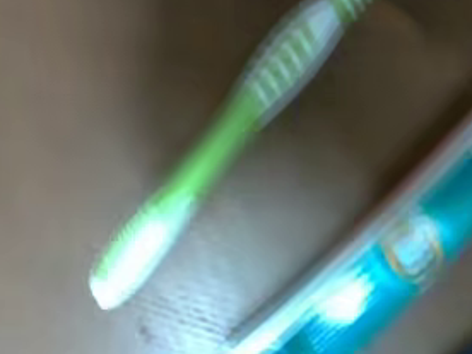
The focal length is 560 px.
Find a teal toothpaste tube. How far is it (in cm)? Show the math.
Position in the image: (291, 348)
Opposite edges: (400, 185), (463, 248)
Apparent size = sqrt((463 - 400)**2 + (248 - 185)**2) = 89 px
Real size ~ 2.6 cm
Depth = focal length * real size / apparent size = 560 * 2.6 / 89 = 16.4 cm
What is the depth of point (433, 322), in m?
0.180
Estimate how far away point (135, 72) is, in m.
0.176
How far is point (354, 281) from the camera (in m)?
0.167
